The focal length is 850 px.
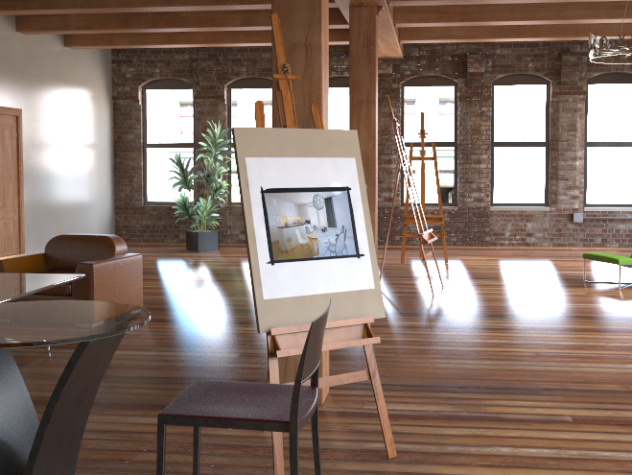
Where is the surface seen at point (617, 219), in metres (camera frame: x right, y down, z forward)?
(4.83, -0.29, 13.53)

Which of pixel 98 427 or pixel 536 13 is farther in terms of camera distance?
pixel 536 13

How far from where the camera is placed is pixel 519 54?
44.2 feet

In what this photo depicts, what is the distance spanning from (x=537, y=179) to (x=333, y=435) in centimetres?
1023

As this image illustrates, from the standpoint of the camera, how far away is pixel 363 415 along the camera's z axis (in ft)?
15.6

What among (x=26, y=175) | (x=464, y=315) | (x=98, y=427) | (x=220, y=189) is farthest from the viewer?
(x=220, y=189)

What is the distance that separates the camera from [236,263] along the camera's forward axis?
11920 millimetres

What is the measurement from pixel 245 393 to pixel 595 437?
249 centimetres

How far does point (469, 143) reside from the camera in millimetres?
13738

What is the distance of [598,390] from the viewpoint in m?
5.24

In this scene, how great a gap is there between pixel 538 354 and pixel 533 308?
6.62ft

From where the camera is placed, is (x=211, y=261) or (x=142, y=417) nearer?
(x=142, y=417)

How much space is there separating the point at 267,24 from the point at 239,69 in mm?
3536

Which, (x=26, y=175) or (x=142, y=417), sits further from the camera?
(x=26, y=175)

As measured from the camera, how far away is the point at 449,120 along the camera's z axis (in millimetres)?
13937

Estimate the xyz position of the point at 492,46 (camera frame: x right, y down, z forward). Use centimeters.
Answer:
(284, -307, 1352)

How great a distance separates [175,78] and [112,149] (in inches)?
64.0

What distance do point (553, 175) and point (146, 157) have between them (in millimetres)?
6862

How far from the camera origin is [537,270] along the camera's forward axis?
11.1 m

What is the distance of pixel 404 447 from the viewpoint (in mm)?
4206

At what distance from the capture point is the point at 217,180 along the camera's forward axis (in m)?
13.7

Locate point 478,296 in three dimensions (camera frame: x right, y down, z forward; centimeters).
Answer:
(171, 61, 893)

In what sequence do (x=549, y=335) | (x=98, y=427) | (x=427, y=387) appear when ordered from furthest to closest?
(x=549, y=335)
(x=427, y=387)
(x=98, y=427)
